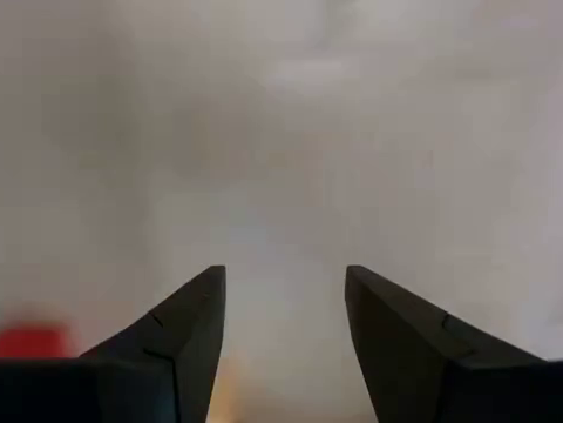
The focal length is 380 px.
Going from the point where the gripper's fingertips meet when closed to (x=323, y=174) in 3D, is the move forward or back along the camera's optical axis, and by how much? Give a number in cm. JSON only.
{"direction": "forward", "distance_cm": 4.2}

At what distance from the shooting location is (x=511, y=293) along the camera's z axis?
0.633ft

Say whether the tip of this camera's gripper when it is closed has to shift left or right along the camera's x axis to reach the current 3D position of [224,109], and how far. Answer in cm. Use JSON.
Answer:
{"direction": "left", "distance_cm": 2.2}

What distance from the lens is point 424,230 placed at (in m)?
0.170

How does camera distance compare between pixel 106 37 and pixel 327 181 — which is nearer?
pixel 106 37

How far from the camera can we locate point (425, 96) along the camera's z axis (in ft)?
0.479

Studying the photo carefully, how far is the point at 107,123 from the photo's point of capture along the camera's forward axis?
5.14 inches

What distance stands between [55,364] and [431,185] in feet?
0.504

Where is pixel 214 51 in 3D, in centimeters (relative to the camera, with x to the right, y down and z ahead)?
(-2.3, -5.4, 12.7)

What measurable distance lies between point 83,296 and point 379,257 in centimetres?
13.0

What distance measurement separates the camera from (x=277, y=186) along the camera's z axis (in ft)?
0.494

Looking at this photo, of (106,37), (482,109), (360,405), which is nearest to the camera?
(106,37)

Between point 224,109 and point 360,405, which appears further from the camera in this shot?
point 360,405

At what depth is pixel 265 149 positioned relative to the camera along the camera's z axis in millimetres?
144

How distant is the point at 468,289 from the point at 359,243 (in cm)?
6.3

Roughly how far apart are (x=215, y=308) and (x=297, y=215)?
0.077m

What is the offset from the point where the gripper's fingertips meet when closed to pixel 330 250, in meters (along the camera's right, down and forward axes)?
(0.019, -0.002, 0.057)

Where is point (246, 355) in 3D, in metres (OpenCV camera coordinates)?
(-0.017, 0.070, 0.183)

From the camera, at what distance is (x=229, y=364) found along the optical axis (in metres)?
0.184

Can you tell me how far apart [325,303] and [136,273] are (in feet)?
0.282

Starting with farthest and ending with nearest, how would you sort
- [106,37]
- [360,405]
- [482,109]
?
[360,405]
[482,109]
[106,37]

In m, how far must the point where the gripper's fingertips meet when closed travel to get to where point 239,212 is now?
0.050

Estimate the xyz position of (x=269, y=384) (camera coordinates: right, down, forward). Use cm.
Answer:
(-0.7, 8.8, 19.4)

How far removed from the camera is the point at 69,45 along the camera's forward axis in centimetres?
11.9

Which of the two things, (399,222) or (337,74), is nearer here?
(337,74)

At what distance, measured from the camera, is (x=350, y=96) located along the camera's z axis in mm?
141

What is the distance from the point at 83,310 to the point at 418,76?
0.165 meters
